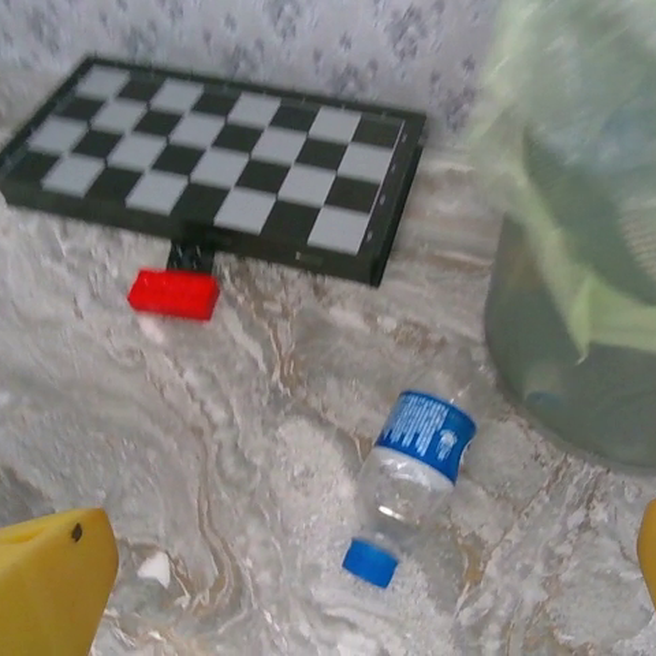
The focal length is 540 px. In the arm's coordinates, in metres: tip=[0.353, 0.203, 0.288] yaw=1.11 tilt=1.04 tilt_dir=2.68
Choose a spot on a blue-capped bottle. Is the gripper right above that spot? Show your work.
Blue-capped bottle: pixel (407, 474)
Spot straight below the gripper: (382, 640)
Error right in the image ≈ 0.017 m
Error up in the image ≈ 0.082 m
Image right, in the arm's axes = (cos(yaw), sin(yaw)) = (cos(1.11), sin(1.11)) = (0.445, 0.896)
Image up, in the arm's axes = (-sin(yaw), cos(yaw)) = (-0.896, 0.445)
Move = error right · image right + error up · image up = 0.017 · (0.445, 0.896) + 0.082 · (-0.896, 0.445) = (-0.066, 0.052) m
New position = tip + move = (0.353, 0.203) + (-0.066, 0.052) = (0.287, 0.255) m
Distance to move = √((-0.066)² + 0.052²) = 0.084 m
Lined up (within 0.02 m)? 0.084 ≥ 0.02, so no
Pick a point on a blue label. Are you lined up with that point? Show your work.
Blue label: pixel (427, 427)
Spot straight below the gripper: (382, 640)
Error right in the image ≈ 0.030 m
Error up in the image ≈ 0.109 m
Image right, in the arm's axes = (cos(yaw), sin(yaw)) = (cos(1.11), sin(1.11)) = (0.445, 0.896)
Image up, in the arm's axes = (-sin(yaw), cos(yaw)) = (-0.896, 0.445)
Move = error right · image right + error up · image up = 0.030 · (0.445, 0.896) + 0.109 · (-0.896, 0.445) = (-0.084, 0.075) m
New position = tip + move = (0.353, 0.203) + (-0.084, 0.075) = (0.269, 0.278) m
Distance to move = √((-0.084)² + 0.075²) = 0.113 m
Lined up (within 0.02 m)? 0.113 ≥ 0.02, so no
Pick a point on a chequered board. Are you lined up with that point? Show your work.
Chequered board: pixel (256, 171)
Spot straight below the gripper: (382, 640)
Error right in the image ≈ -0.100 m
Error up in the image ≈ 0.347 m
Image right, in the arm's axes = (cos(yaw), sin(yaw)) = (cos(1.11), sin(1.11)) = (0.445, 0.896)
Image up, in the arm's axes = (-sin(yaw), cos(yaw)) = (-0.896, 0.445)
Move = error right · image right + error up · image up = -0.100 · (0.445, 0.896) + 0.347 · (-0.896, 0.445) = (-0.355, 0.065) m
New position = tip + move = (0.353, 0.203) + (-0.355, 0.065) = (-0.002, 0.268) m
Distance to move = √((-0.355)² + 0.065²) = 0.361 m
Lined up (within 0.02 m)? 0.361 ≥ 0.02, so no
